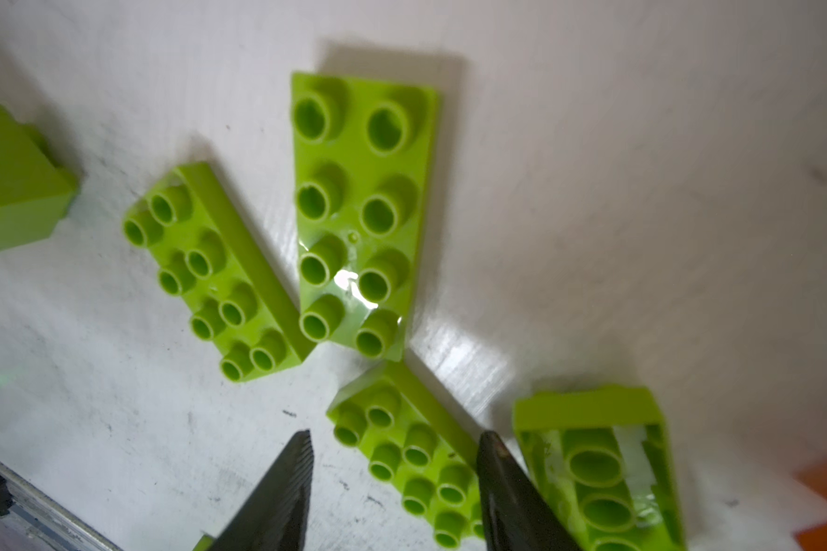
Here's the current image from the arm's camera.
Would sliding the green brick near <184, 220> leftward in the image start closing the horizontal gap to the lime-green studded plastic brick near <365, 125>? No
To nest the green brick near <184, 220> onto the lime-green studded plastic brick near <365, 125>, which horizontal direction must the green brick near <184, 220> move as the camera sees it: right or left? Right
